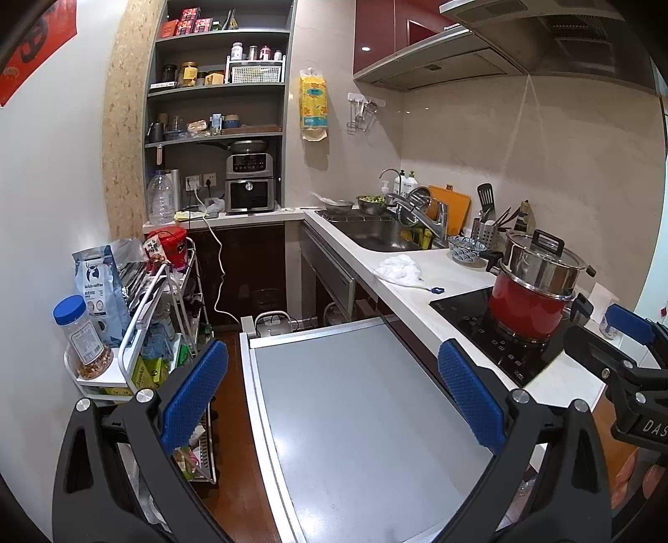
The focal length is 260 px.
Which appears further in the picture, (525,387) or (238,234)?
(238,234)

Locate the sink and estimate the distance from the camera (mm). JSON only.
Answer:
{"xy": [375, 238], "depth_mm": 1468}

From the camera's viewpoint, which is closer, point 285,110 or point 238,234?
point 285,110

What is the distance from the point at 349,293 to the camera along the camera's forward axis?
853mm

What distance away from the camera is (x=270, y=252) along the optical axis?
1.456 metres

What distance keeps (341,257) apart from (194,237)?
0.836 m

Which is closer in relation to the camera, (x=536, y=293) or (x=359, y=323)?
(x=536, y=293)

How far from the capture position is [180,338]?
2.862 feet

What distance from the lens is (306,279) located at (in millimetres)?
1595

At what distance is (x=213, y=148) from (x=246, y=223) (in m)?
0.542

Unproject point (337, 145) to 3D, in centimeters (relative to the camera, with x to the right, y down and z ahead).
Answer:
(3.5, -70.7, 130.4)

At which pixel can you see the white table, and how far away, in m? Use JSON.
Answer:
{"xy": [451, 277], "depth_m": 0.688}

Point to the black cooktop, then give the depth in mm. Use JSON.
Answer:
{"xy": [501, 334], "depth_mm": 441}

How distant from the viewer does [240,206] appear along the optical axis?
48.54 inches

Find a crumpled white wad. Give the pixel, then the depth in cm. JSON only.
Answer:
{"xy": [398, 269], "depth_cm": 67.9}

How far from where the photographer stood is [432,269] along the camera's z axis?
0.732 metres

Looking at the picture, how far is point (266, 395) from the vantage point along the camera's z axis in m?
0.450

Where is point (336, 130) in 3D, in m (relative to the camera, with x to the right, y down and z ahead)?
(0.025, -0.788, 1.259)

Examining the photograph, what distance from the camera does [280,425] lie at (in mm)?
390

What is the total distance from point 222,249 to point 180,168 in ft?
1.910

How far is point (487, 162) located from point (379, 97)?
2.522 ft
